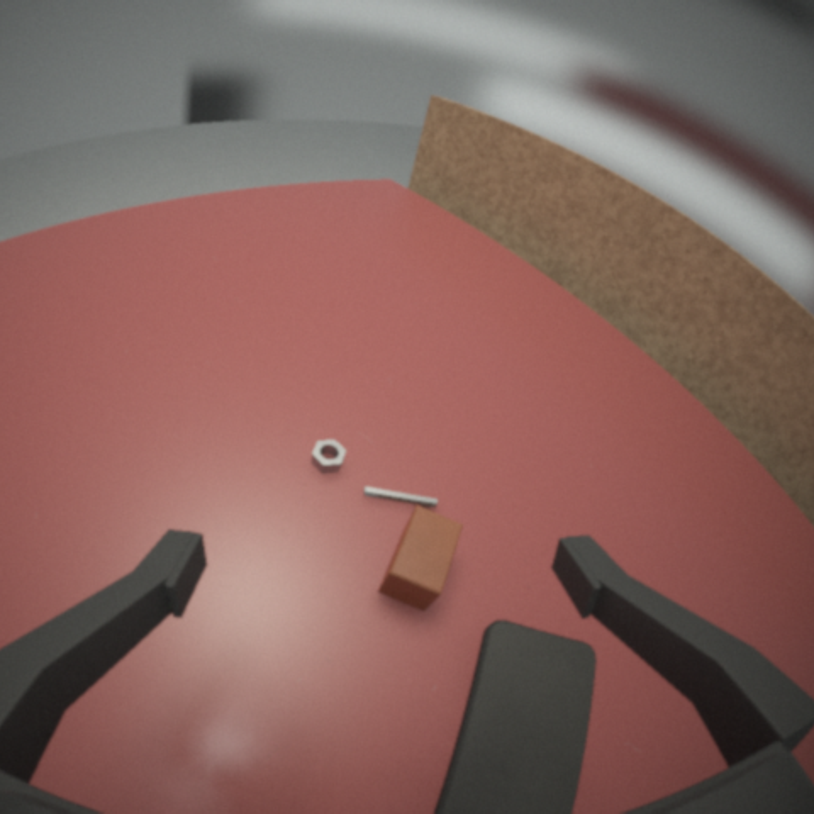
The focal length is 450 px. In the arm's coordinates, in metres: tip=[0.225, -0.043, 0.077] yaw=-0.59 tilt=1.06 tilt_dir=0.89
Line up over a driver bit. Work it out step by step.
Driver bit: pixel (401, 497)
Spot straight below the gripper: (329, 653)
Gap right in the image ≈ 0.041 m
Gap up in the image ≈ 0.099 m
Image right, in the arm's axes = (cos(yaw), sin(yaw)) = (cos(-0.59), sin(-0.59)) = (0.831, -0.556)
Image up, in the arm's axes = (-sin(yaw), cos(yaw)) = (0.556, 0.831)
Move = gap right × image right + gap up × image up = 0.041 × (0.831, -0.556) + 0.099 × (0.556, 0.831) = (0.089, 0.059) m
Target = tip + move = (0.225, -0.043) + (0.089, 0.059) = (0.314, 0.016) m
Length of the move = √(0.089² + 0.059²) = 0.107 m
Lined up to begin with (within 0.02 m)? 0.107 ≥ 0.02, so no
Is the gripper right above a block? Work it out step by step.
Block: pixel (421, 558)
Spot straight below the gripper: (329, 653)
Gap right in the image ≈ 0.043 m
Gap up in the image ≈ 0.046 m
Image right, in the arm's axes = (cos(yaw), sin(yaw)) = (cos(-0.59), sin(-0.59)) = (0.831, -0.556)
Image up, in the arm's axes = (-sin(yaw), cos(yaw)) = (0.556, 0.831)
Move = gap right × image right + gap up × image up = 0.043 × (0.831, -0.556) + 0.046 × (0.556, 0.831) = (0.061, 0.014) m
Target = tip + move = (0.225, -0.043) + (0.061, 0.014) = (0.286, -0.029) m
Length of the move = √(0.061² + 0.014²) = 0.063 m
Lined up (within 0.02 m)? 0.063 ≥ 0.02, so no
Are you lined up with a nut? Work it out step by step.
Nut: pixel (328, 450)
Spot straight below the gripper: (329, 653)
Gap right in the image ≈ -0.007 m
Gap up in the image ≈ 0.131 m
Image right, in the arm's axes = (cos(yaw), sin(yaw)) = (cos(-0.59), sin(-0.59)) = (0.831, -0.556)
Image up, in the arm's axes = (-sin(yaw), cos(yaw)) = (0.556, 0.831)
Move = gap right × image right + gap up × image up = -0.007 × (0.831, -0.556) + 0.131 × (0.556, 0.831) = (0.067, 0.113) m
Target = tip + move = (0.225, -0.043) + (0.067, 0.113) = (0.292, 0.070) m
Length of the move = √(0.067² + 0.113²) = 0.131 m
Lined up (within 0.02 m)? 0.131 ≥ 0.02, so no
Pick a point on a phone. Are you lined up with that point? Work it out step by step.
Phone: pixel (521, 724)
Spot straight below the gripper: (329, 653)
Gap right in the image ≈ 0.102 m
Gap up in the image ≈ -0.044 m
Image right, in the arm's axes = (cos(yaw), sin(yaw)) = (cos(-0.59), sin(-0.59)) = (0.831, -0.556)
Image up, in the arm's axes = (-sin(yaw), cos(yaw)) = (0.556, 0.831)
Move = gap right × image right + gap up × image up = 0.102 × (0.831, -0.556) + (-0.044) × (0.556, 0.831) = (0.060, -0.093) m
Target = tip + move = (0.225, -0.043) + (0.060, -0.093) = (0.285, -0.136) m
Length of the move = √(0.060² + (-0.093)²) = 0.111 m
Lined up (within 0.02 m)? 0.111 ≥ 0.02, so no
